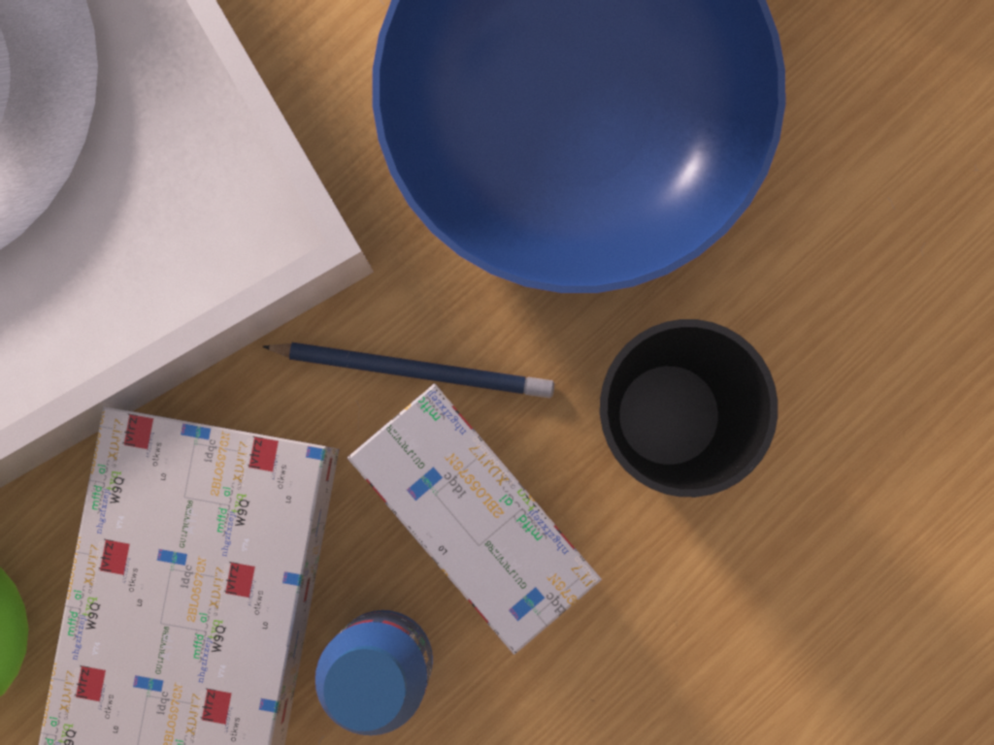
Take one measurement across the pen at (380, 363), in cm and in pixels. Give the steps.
True size ≈ 12.6 cm
Edge pixels: (262, 346), (553, 389)
Apparent size = √((553 - 262)² + (389 - 346)²) = 294 px
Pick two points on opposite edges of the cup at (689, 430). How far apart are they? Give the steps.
True size ≈ 6.8 cm
Edge pixels: (689, 319), (689, 497)
Apparent size = 497 - 319 = 178 px
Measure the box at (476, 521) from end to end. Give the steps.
True size ≈ 8.7 cm
Edge pixels: (391, 421), (558, 617)
Apparent size = √((558 - 391)² + (617 - 421)²) = 257 px
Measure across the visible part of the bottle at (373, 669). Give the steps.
True size ≈ 4.2 cm
Edge pixels: (337, 634), (415, 711)
Apparent size = √((415 - 337)² + (711 - 634)²) = 110 px
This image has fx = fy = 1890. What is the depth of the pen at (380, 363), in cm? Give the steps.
Distance from the camera = focal length · true size / apparent size = 1890 · 12.6 / 294 = 81.0 cm
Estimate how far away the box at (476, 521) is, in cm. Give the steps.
Distance from the camera = focal length · true size / apparent size = 1890 · 8.7 / 257 = 64.0 cm
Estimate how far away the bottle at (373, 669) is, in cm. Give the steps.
Distance from the camera = focal length · true size / apparent size = 1890 · 4.2 / 110 = 72.2 cm
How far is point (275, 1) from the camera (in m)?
0.822
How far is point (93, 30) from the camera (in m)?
0.802
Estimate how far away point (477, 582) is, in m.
0.636
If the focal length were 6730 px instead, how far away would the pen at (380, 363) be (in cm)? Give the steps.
Distance from the camera = focal length · true size / apparent size = 6730 · 12.6 / 294 = 288.4 cm
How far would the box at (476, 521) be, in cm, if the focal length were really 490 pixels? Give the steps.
Distance from the camera = focal length · true size / apparent size = 490 · 8.7 / 257 = 16.6 cm
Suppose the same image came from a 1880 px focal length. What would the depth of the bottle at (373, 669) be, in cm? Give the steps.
Distance from the camera = focal length · true size / apparent size = 1880 · 4.2 / 110 = 71.8 cm
